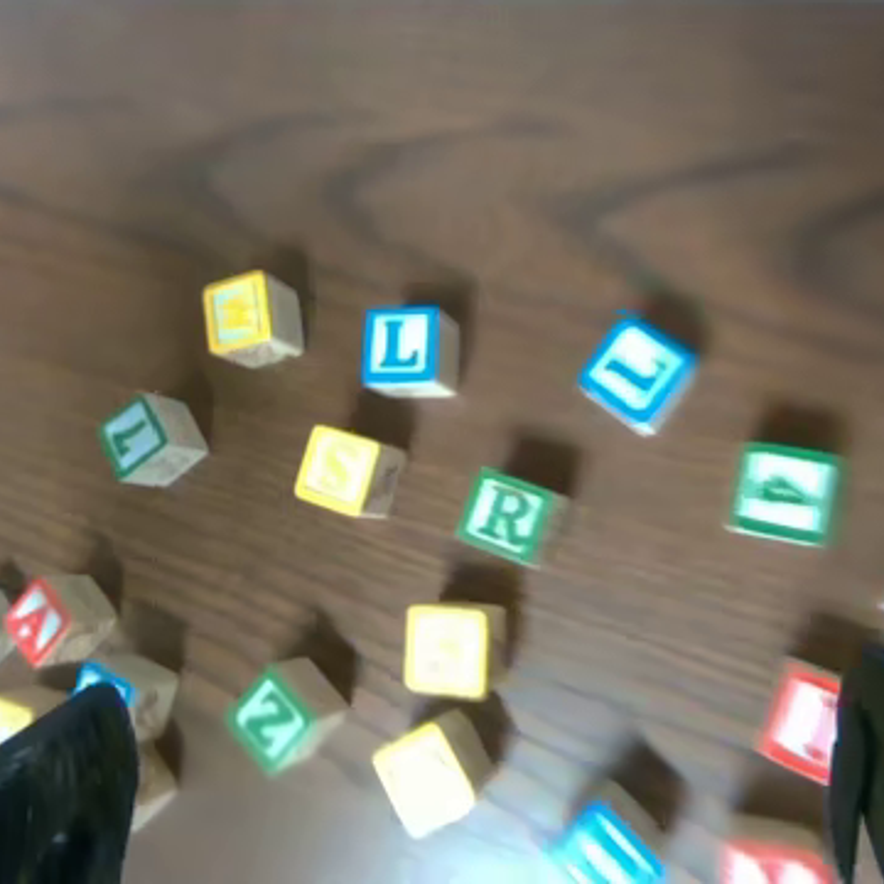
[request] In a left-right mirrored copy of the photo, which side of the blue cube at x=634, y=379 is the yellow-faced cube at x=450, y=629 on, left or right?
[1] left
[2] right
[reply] 2
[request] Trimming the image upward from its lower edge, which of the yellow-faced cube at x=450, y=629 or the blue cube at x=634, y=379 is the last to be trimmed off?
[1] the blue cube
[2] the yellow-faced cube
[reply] 1
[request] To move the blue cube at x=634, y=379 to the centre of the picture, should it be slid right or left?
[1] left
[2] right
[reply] 1
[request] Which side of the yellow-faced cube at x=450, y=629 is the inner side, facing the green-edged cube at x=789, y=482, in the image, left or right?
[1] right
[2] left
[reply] 1
